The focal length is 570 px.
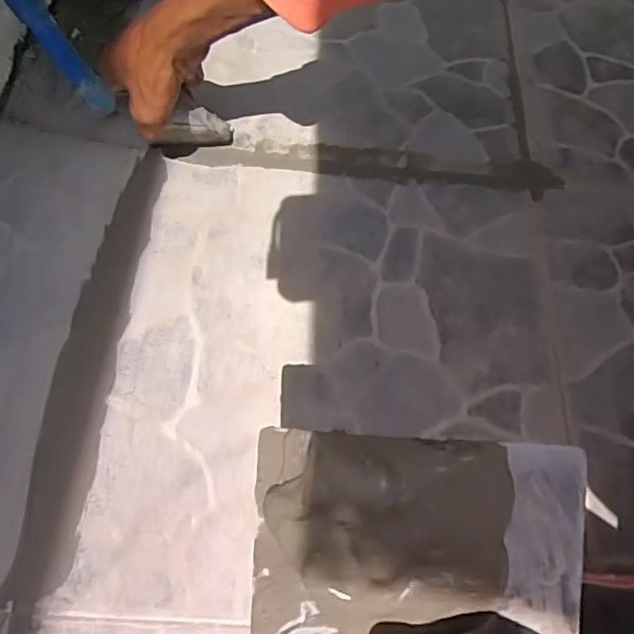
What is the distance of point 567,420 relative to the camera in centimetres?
47.5

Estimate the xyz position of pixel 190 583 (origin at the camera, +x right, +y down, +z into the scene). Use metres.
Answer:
(-0.087, 0.183, 0.425)

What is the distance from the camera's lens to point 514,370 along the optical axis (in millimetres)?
488

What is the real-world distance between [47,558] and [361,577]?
0.941 feet

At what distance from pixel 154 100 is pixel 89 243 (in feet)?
0.508

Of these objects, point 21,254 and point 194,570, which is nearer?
point 194,570

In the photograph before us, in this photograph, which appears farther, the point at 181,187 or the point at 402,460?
the point at 181,187

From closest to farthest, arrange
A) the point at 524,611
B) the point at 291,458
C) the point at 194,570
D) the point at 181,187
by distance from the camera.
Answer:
the point at 524,611 → the point at 291,458 → the point at 194,570 → the point at 181,187

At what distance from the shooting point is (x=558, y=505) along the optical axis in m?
0.238

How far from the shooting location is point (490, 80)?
629 mm

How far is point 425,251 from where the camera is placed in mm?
536

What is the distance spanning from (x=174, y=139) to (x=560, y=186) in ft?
1.301

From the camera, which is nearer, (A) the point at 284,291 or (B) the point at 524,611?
(B) the point at 524,611

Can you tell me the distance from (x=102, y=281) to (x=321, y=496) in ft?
1.081

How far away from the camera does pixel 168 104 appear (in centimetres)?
44.1

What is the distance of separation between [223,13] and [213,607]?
16.03 inches

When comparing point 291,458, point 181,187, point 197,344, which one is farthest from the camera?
point 181,187

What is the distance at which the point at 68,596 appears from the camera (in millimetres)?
421

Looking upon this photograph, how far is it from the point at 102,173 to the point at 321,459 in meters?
0.398

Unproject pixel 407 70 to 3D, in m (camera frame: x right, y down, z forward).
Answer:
(0.105, -0.286, 0.624)

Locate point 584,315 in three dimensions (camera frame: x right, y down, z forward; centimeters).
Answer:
(24.7, -0.3, 51.5)

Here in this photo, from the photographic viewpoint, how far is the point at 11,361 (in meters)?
0.470

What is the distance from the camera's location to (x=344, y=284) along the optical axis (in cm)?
51.9
